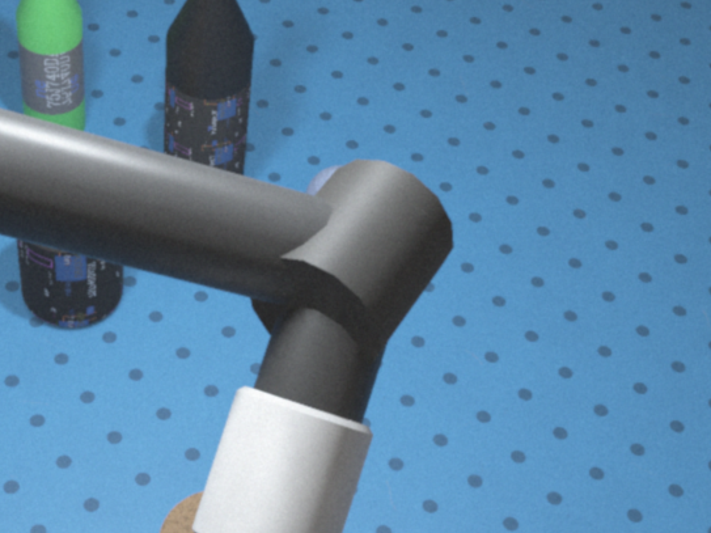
Can you tell me which is farther away, the point at (623,169) or the point at (77,273)? The point at (623,169)
Range to the bottle at (50,36)? 1.26 metres
depth of the point at (89,178) 0.60 metres
Estimate the real-world distance between the point at (132,288) and the bottle at (50,36). 0.24 metres
What is the true 3D distance from the point at (64,314) to the point at (236,111)? 0.23 metres
dist the point at (623,169) to the point at (89,178)? 0.91 metres
Would the point at (132,288) be more than 3 metres from the camera in this shot? Return a boolean. False
I'm wondering how far the point at (555,472) is from the point at (77,273). 0.43 metres
